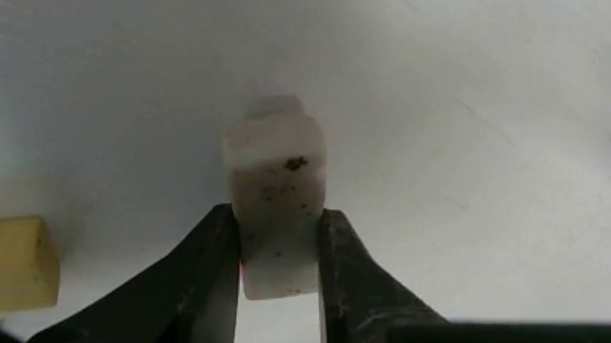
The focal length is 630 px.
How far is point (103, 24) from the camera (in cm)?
11.3
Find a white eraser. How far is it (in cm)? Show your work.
Location: (275, 181)
Opposite edges: (230, 202), (323, 191)
Size in the image = sqrt((323 - 230)**2 + (202 - 191)**2) = 94 px
Physical size ~ 1.9 cm
Depth = focal length * physical size / size in the image = 630 * 1.9 / 94 = 12.7 cm
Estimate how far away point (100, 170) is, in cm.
13.9
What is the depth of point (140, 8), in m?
0.112
